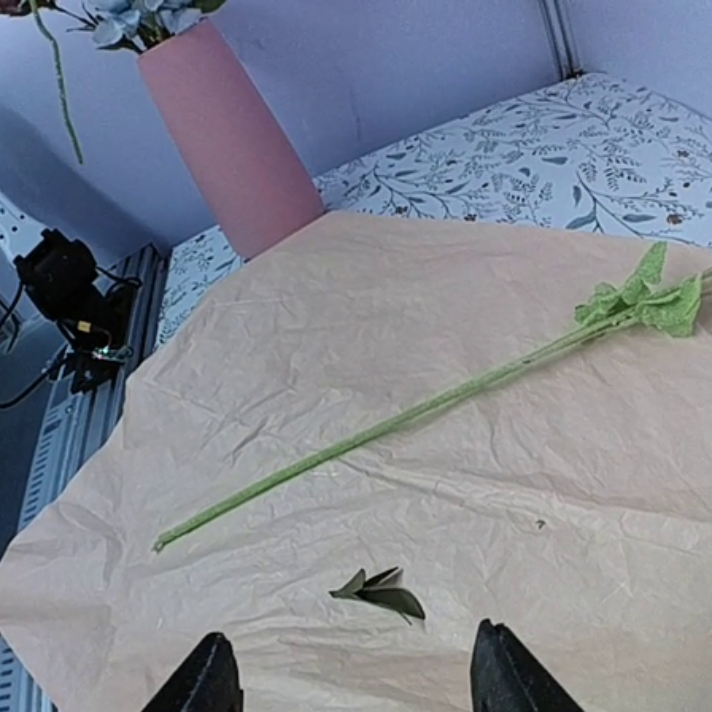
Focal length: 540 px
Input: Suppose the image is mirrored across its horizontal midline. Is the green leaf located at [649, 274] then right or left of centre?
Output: right
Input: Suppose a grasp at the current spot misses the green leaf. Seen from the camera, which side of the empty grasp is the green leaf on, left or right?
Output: right
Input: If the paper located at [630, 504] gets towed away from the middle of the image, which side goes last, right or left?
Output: left
